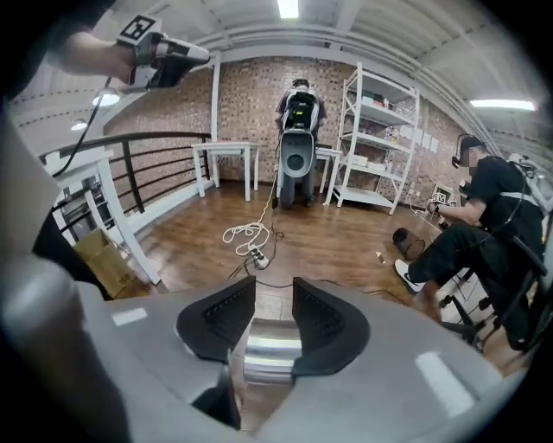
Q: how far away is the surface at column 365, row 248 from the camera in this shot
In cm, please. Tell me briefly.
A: In camera coordinates, the surface at column 365, row 248 has a depth of 95.5 centimetres.
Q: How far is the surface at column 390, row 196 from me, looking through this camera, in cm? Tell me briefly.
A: The surface at column 390, row 196 sits 197.7 centimetres from the camera.
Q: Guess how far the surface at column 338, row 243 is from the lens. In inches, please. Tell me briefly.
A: Measured from the camera, the surface at column 338, row 243 is 39.7 inches away.
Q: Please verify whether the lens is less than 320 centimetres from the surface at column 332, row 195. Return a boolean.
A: true
